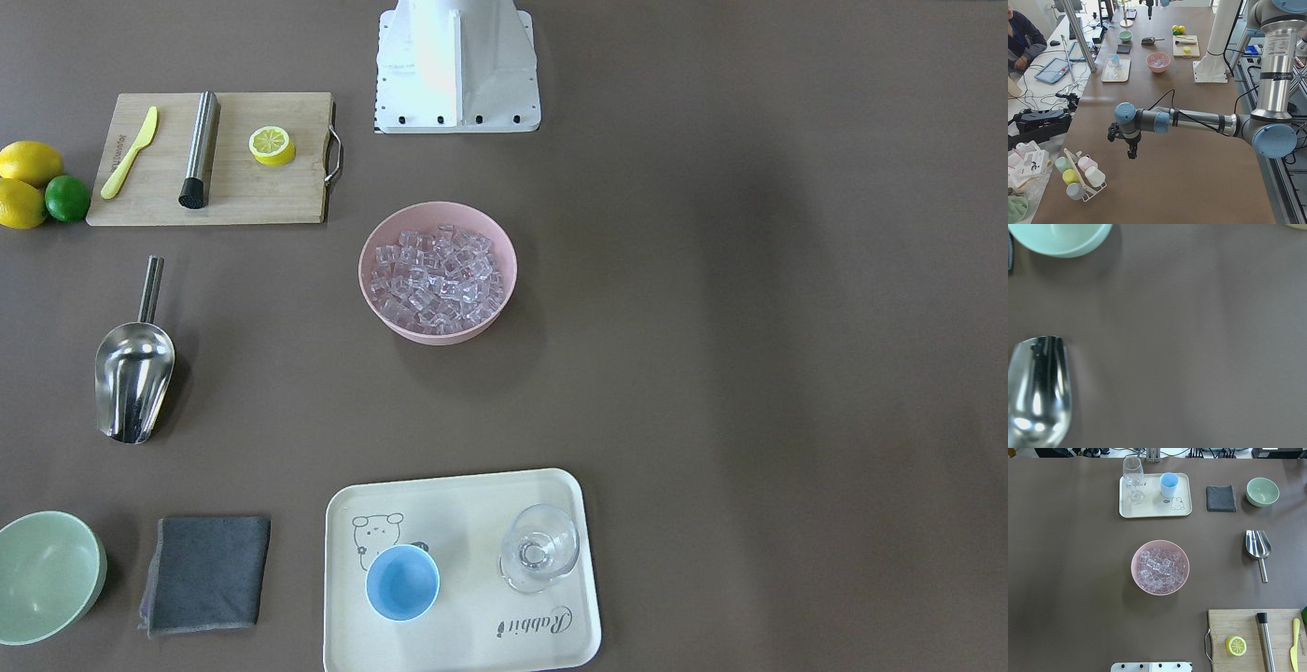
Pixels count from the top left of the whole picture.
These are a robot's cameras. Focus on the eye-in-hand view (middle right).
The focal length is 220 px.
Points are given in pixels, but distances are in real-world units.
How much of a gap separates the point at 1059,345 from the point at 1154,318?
13.8cm

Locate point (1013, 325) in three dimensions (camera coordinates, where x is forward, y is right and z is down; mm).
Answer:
(310, -208, -13)

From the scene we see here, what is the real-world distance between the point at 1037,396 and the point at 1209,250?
0.302 m

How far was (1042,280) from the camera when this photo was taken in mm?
306

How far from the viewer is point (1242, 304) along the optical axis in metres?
0.282

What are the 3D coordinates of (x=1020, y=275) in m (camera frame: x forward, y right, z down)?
(0.309, -0.198, -0.087)

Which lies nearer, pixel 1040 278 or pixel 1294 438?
pixel 1294 438

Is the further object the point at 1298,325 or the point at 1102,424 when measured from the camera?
the point at 1102,424

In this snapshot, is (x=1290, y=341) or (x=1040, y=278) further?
(x=1040, y=278)

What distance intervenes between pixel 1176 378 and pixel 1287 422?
153 millimetres

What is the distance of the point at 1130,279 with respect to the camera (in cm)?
29.4

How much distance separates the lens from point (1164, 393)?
0.292 metres

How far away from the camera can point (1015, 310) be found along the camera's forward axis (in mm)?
310

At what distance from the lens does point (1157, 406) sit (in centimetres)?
29.3

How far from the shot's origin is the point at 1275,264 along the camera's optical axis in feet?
0.911

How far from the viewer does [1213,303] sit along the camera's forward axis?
286 mm

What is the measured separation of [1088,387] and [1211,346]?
0.584 feet

